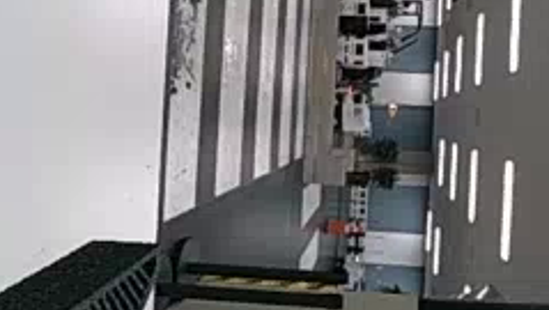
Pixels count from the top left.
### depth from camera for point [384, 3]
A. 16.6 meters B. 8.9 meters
B

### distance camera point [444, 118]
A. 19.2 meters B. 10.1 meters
B

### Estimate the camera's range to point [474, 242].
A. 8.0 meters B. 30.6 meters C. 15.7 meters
A

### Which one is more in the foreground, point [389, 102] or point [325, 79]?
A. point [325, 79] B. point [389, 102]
A

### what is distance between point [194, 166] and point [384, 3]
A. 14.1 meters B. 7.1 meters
B

